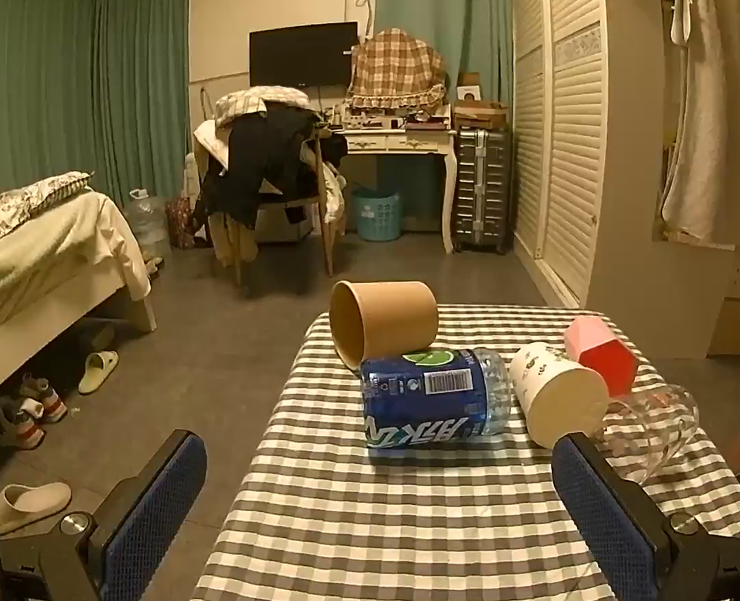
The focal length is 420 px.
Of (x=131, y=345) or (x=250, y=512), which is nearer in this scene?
(x=250, y=512)

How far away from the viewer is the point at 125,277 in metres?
1.40

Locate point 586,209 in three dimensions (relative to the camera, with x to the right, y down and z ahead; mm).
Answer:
(769, -331, 1337)

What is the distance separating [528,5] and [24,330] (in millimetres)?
2729

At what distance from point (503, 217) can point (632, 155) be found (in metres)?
1.27

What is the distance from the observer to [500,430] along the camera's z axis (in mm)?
309

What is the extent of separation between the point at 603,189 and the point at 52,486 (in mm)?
1753

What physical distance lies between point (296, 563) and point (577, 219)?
5.095 ft

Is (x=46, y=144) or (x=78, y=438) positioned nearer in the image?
(x=78, y=438)

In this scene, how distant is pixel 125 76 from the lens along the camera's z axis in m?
2.72

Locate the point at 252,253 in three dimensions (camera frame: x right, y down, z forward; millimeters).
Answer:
(-610, -247, 2109)

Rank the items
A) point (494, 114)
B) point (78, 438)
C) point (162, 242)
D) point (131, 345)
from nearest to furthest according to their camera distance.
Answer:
point (78, 438), point (131, 345), point (494, 114), point (162, 242)

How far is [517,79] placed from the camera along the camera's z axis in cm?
223.9

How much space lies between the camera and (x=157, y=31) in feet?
8.37

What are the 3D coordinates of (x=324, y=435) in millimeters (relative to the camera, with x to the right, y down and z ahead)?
(-37, 110, 331)

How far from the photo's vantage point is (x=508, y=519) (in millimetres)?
242

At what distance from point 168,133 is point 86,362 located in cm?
228.5

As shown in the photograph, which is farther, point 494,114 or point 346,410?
point 494,114

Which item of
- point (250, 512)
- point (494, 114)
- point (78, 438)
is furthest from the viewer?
point (494, 114)

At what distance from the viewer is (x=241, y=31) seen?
2463 mm

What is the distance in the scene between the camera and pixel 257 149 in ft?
4.95

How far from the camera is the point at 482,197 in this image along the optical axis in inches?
89.30

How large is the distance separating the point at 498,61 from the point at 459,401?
2.69 m
